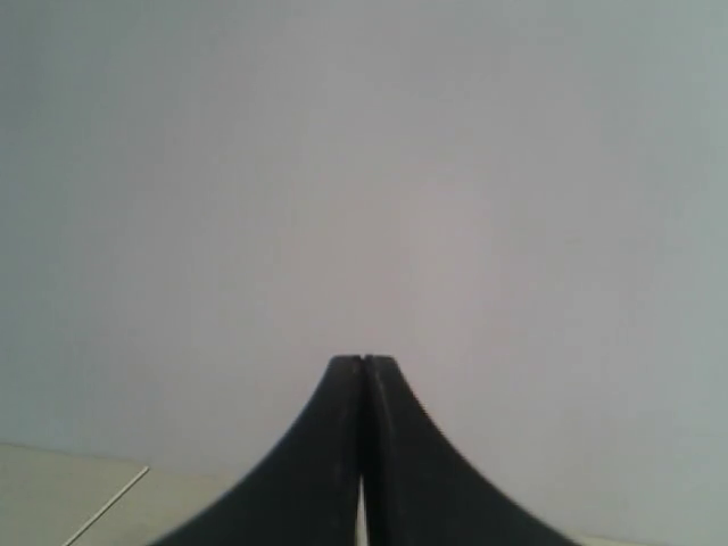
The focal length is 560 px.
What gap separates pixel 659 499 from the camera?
0.654 metres

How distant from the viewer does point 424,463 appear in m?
0.076

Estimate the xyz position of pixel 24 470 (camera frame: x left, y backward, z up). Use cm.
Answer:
(44.1, -73.7, -29.0)

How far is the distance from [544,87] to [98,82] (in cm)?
50.6

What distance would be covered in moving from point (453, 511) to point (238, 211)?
0.628 meters

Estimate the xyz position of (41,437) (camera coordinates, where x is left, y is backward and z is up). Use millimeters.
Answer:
(442, -779, -261)

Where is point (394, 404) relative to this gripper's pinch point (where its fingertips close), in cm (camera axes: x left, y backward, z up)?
(-0.4, 2.7, 0.6)

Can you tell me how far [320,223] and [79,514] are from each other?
1.428ft

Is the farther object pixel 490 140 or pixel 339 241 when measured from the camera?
pixel 339 241

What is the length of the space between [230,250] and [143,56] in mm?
244

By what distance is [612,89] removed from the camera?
1.893 ft

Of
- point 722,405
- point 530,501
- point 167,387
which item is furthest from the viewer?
point 167,387

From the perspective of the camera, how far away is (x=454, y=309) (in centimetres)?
64.7

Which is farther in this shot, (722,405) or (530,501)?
(530,501)

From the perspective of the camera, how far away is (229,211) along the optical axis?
2.198 ft

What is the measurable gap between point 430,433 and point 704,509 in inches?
28.91

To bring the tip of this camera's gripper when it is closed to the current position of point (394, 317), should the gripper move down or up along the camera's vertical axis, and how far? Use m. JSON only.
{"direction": "down", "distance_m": 0.051}

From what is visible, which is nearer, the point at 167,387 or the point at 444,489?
the point at 444,489

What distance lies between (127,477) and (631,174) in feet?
2.340

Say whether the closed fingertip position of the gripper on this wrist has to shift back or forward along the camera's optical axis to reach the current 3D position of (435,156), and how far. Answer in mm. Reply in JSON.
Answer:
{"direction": "forward", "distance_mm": 498}

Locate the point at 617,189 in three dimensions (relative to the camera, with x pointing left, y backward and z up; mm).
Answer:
(-269, -595, 62)

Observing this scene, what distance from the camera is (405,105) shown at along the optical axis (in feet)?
2.008

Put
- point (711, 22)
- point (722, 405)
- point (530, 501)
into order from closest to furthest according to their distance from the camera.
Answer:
point (711, 22), point (722, 405), point (530, 501)

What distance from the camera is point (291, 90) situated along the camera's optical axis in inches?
24.79

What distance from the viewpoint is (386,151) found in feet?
2.051

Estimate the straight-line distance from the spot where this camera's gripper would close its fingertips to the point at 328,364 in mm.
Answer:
583

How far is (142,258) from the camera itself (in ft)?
2.302
